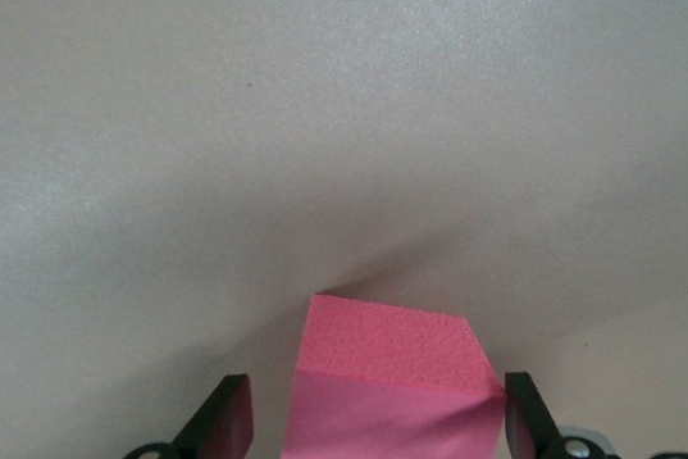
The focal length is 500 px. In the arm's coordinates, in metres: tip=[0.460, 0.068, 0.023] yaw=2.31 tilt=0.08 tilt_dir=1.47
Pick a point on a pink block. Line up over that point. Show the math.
Pink block: pixel (390, 409)
Where the gripper would land: (378, 385)
Offset right in the picture ≈ 0.003 m
Offset up in the picture ≈ 0.008 m (measured parallel to the ground, though from here the point appears below the landing spot)
Picture right, in the arm's axes = (cos(yaw), sin(yaw)) = (cos(2.31), sin(2.31)) = (-0.674, 0.739)
Picture up, in the arm's axes = (-sin(yaw), cos(yaw)) = (-0.739, -0.674)
Move = offset right · picture right + offset up · picture up = 0.003 · (-0.674, 0.739) + 0.008 · (-0.739, -0.674) = (-0.008, -0.003) m
Target = tip + move = (0.460, 0.068) + (-0.008, -0.003) = (0.452, 0.065) m
Distance to move = √((-0.008)² + (-0.003)²) = 0.009 m
Lined up already (within 0.02 m)? 0.009 < 0.02, so yes
